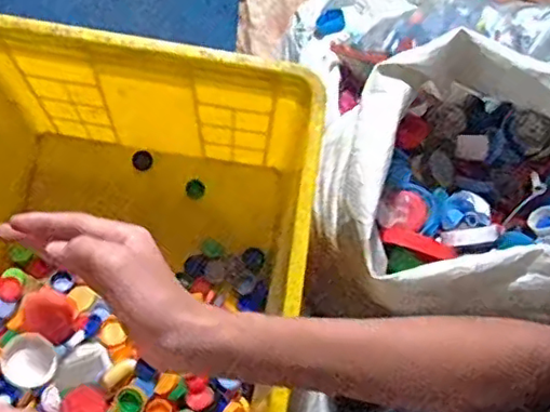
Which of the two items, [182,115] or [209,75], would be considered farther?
[182,115]

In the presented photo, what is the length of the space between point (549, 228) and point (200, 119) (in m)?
0.465

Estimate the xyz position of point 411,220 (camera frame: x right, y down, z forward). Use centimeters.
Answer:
(15.4, 1.6, 72.4)

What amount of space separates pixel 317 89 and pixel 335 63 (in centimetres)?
52.3

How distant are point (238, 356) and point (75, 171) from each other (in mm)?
666

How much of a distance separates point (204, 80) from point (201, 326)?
0.412 metres

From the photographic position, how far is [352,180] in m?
0.668

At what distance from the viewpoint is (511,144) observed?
2.948 ft

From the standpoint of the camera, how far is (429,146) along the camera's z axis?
860mm

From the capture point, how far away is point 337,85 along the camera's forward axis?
1219mm

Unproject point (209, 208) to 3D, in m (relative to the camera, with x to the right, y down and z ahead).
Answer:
(-0.104, 0.003, 1.010)

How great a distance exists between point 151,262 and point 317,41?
0.901 m

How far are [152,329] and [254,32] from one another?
1594mm

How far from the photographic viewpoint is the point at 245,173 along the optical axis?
3.247 ft

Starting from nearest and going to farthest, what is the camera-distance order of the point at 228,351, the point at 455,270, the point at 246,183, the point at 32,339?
the point at 228,351 → the point at 32,339 → the point at 455,270 → the point at 246,183

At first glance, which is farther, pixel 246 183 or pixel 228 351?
pixel 246 183

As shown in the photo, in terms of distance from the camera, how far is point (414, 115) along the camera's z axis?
0.883 m

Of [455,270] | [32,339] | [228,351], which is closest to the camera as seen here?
[228,351]

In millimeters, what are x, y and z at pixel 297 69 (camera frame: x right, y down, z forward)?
(25, -150, 711)

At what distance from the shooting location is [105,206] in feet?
3.389

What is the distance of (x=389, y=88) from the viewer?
0.693m

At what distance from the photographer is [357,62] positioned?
1.184 m

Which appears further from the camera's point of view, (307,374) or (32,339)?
(32,339)
